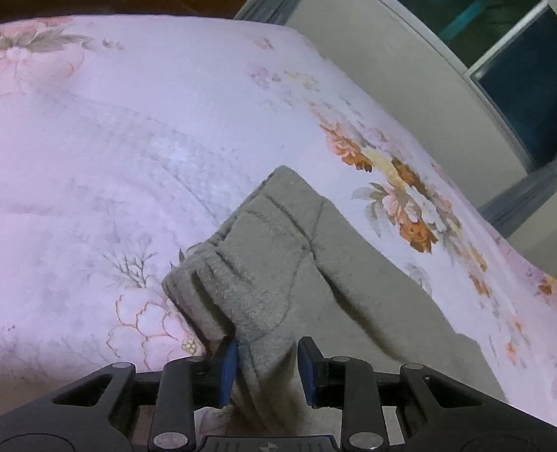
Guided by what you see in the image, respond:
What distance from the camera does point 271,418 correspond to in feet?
0.422

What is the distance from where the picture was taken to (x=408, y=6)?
1.467 meters

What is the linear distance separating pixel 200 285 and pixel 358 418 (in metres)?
0.110

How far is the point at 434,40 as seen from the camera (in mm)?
1515

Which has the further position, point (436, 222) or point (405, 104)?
point (405, 104)

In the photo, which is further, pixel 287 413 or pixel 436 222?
pixel 436 222

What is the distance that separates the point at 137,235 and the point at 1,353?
10.0 cm

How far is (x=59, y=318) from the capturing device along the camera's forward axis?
120 millimetres

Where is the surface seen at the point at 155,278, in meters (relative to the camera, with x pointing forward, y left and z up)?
(0.168, 0.065, -0.027)

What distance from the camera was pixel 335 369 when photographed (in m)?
0.098

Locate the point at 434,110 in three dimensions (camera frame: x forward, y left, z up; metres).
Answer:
(1.682, -0.879, 0.677)

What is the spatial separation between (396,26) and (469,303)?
1649 millimetres

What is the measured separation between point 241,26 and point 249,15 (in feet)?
3.826

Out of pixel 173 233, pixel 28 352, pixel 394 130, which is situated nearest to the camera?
pixel 28 352

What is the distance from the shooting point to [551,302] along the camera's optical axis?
2.766ft

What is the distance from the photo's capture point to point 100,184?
178mm

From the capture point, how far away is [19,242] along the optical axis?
125 mm

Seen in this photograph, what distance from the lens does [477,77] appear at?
1.558 m

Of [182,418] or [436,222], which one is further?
[436,222]

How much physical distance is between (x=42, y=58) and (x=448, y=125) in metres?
1.958

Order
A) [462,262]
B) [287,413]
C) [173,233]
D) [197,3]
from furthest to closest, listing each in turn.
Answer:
[197,3] > [462,262] > [173,233] > [287,413]

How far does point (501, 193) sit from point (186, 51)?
2098 mm

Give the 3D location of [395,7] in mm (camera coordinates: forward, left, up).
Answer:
(1473, -640, 1224)
